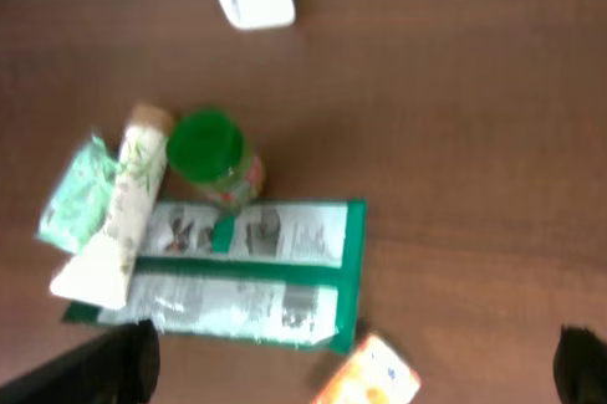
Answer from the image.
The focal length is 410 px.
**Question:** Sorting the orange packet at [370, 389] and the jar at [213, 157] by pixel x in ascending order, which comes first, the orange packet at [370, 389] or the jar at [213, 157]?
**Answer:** the jar

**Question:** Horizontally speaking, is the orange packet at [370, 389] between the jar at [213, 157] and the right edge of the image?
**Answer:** yes

